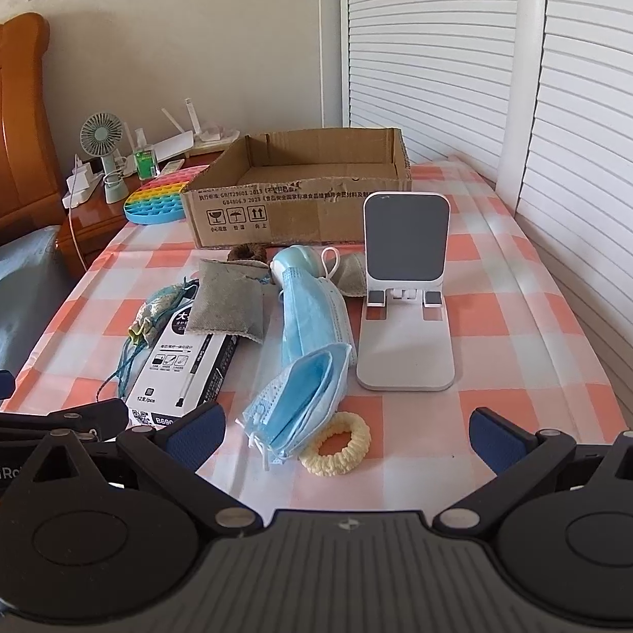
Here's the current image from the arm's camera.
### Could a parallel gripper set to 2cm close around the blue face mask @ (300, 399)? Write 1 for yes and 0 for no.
0

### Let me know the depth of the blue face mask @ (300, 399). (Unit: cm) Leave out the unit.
23.7

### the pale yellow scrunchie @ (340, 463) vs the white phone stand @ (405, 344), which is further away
white phone stand

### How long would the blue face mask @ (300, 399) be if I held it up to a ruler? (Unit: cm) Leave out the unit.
8.8

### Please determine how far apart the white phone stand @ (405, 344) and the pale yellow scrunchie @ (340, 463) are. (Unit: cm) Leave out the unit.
12.0

